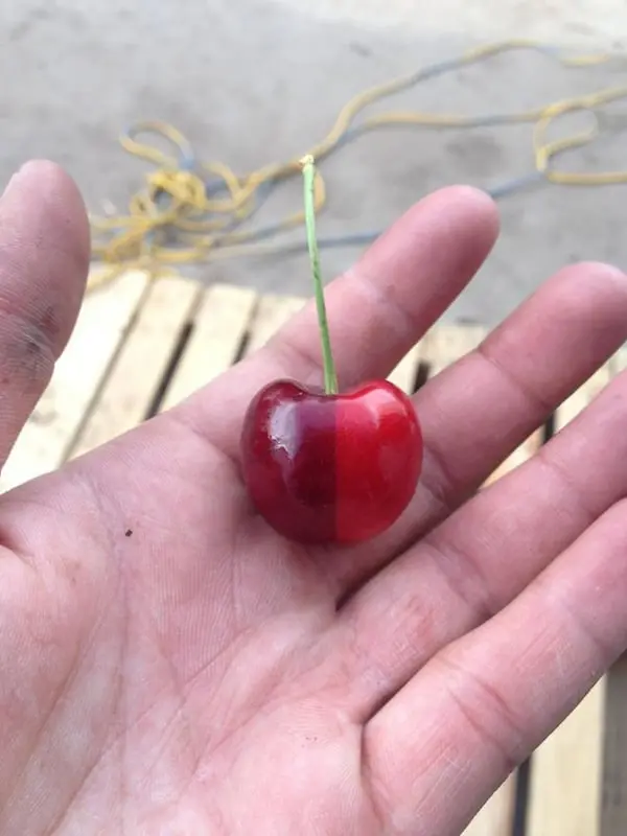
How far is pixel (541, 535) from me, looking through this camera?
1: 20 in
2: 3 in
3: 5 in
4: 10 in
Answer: 4
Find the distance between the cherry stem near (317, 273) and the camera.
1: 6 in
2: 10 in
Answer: 2
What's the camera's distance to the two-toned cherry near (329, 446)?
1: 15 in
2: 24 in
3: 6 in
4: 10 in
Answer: 4
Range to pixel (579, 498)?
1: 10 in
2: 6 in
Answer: 1
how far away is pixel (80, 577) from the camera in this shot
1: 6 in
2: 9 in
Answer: 2
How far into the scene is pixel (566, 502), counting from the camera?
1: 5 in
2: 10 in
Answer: 2
